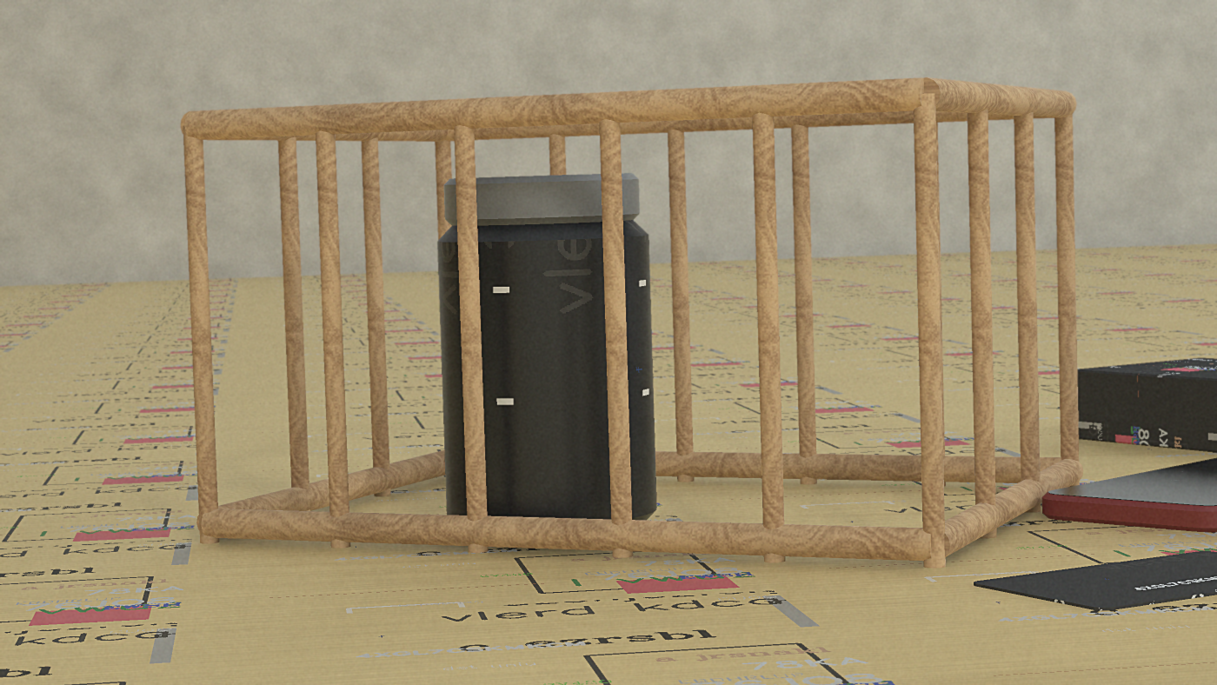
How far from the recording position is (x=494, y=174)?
332.2 cm

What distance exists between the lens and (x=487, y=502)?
779mm

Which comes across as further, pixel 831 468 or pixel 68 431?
pixel 68 431

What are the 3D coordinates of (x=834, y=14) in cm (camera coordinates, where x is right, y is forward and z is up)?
(30.6, 337.5, 44.5)

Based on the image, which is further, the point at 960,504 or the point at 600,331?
the point at 960,504

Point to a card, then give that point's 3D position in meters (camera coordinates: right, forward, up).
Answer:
[1119,582], at (0.137, 0.667, -0.064)

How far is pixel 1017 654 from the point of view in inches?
22.73

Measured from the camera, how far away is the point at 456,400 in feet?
2.58

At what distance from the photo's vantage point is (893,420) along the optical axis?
113.2 centimetres

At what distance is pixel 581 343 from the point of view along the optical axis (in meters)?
0.77

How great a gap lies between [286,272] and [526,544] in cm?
15.3

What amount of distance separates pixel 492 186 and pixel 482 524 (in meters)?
0.10

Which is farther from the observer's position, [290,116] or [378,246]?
[378,246]

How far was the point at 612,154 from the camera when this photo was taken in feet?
2.41

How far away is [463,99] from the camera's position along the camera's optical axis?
754 millimetres

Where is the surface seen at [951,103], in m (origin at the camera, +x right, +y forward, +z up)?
(0.098, 0.713, 0.068)

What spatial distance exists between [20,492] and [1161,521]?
43.9 centimetres

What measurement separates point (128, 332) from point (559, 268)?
1339 millimetres
